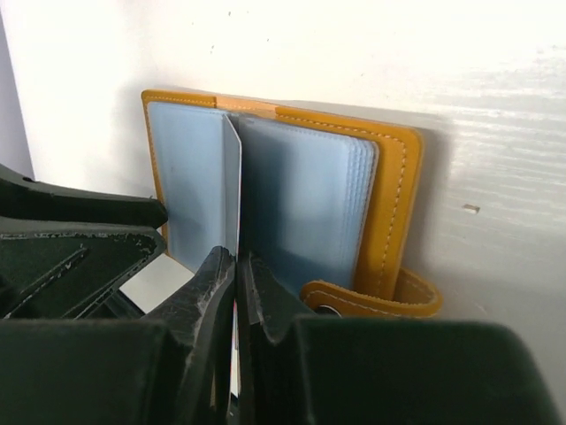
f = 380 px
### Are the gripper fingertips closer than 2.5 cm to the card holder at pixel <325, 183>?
no

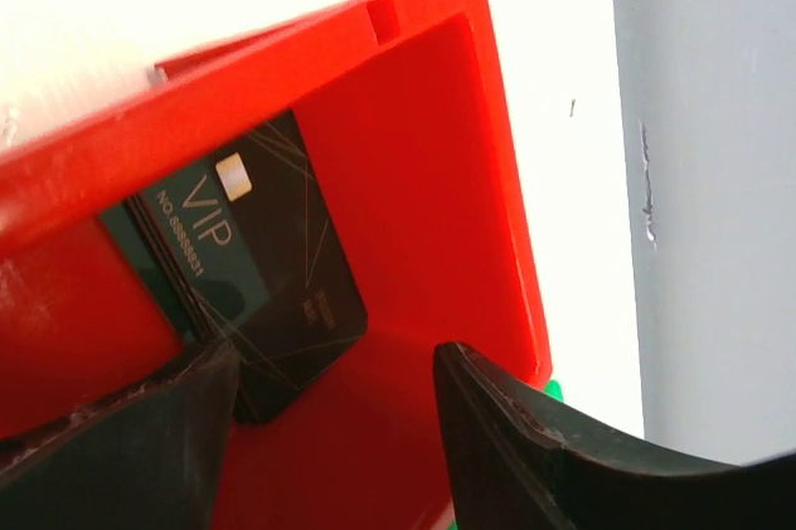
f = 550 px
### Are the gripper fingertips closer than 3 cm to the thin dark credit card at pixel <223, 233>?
no

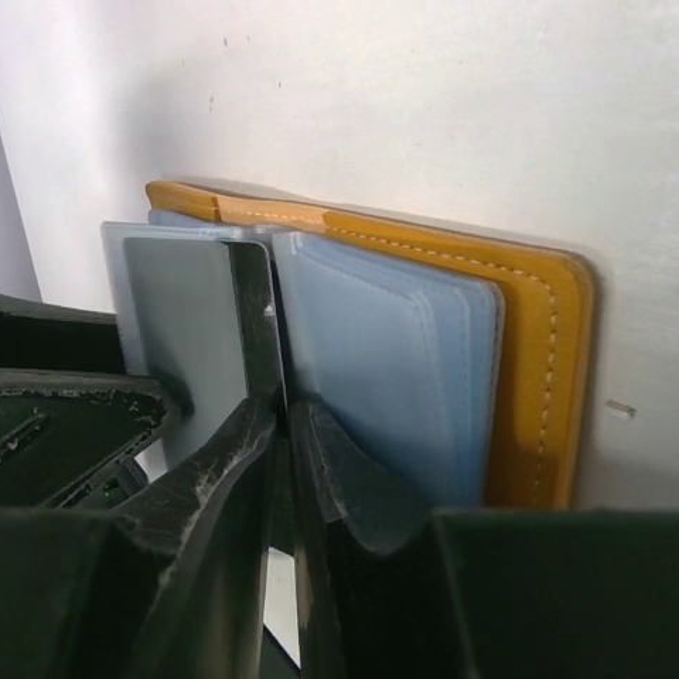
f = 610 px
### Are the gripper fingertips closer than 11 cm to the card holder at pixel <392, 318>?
yes

